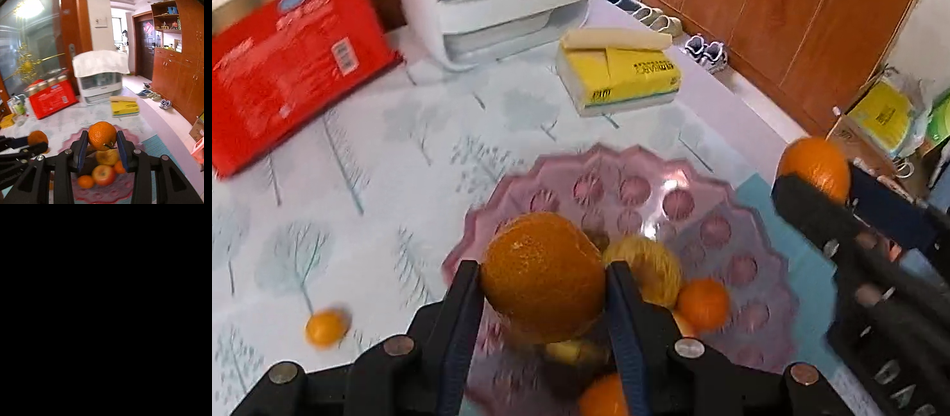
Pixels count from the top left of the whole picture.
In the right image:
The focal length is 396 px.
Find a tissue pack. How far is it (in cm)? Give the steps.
Pixel: (621, 75)
Endpoints: (611, 27), (626, 107)
Size in pixels = sqrt((626 - 611)**2 + (107 - 27)**2) = 81 px
Physical size ~ 9.8 cm
Distance = focal length * physical size / size in pixels = 396 * 9.8 / 81 = 47.9 cm
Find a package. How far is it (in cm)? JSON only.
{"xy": [283, 79], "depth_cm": 38.0}
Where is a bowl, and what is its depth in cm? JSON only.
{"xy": [746, 271], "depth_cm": 29.7}
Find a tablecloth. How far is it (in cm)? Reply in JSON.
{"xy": [239, 251], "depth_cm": 32.6}
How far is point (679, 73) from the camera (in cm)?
45.9
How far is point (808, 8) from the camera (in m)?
1.281
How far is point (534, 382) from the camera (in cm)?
25.6
